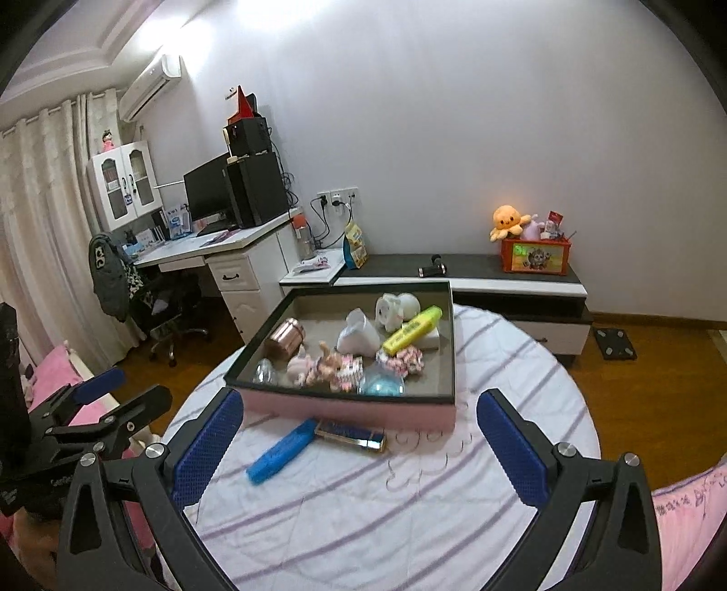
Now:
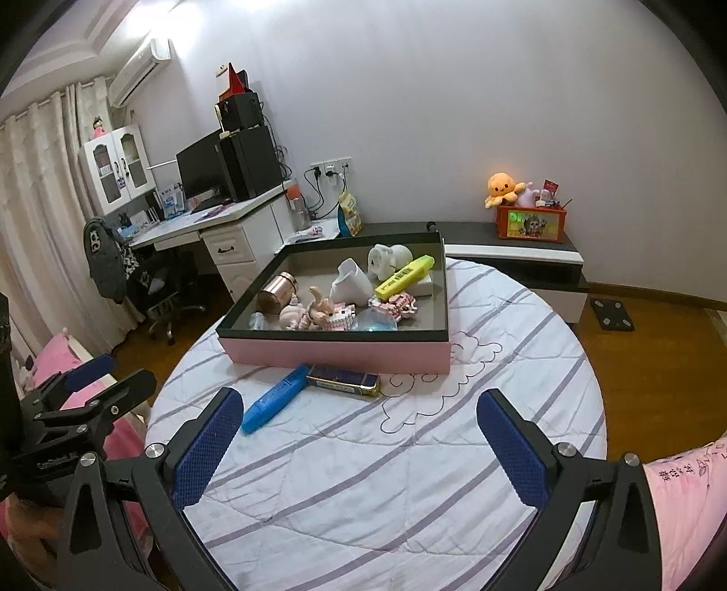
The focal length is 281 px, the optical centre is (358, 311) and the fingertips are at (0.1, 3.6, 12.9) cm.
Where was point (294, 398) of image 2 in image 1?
[301, 452]
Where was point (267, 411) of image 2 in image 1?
[275, 464]
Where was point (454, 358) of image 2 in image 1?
[458, 416]
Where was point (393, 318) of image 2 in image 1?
[400, 374]
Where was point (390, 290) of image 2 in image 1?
[397, 345]
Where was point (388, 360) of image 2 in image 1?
[394, 417]
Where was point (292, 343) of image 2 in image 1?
[300, 397]
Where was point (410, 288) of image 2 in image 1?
[417, 342]
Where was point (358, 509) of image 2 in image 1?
[363, 559]
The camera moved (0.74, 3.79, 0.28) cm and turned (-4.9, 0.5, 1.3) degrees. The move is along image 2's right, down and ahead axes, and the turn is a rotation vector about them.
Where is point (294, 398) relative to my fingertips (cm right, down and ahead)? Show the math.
In image 1: (301, 452)
Lens distortion: too large to triangulate
Estimated depth ≈ 28.8 cm
Right of the camera ≈ -6.9 cm
Down from the camera ≈ 9.4 cm
Offset = (right, down, depth) − fingertips = (-6.9, 9.4, 28.8) − (0.1, 3.6, 12.9) = (-7.0, 5.8, 15.9) cm
Would closing now pinch that exact spot? no
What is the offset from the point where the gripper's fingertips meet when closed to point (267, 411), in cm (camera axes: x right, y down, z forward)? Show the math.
In image 1: (275, 464)
Lens distortion: too large to triangulate
Estimated depth ≈ 26.7 cm
Right of the camera ≈ -9.3 cm
Down from the camera ≈ 10.3 cm
Offset = (right, down, depth) − fingertips = (-9.3, 10.3, 26.7) − (0.1, 3.6, 12.9) = (-9.4, 6.7, 13.8) cm
Would closing now pinch that exact spot? no
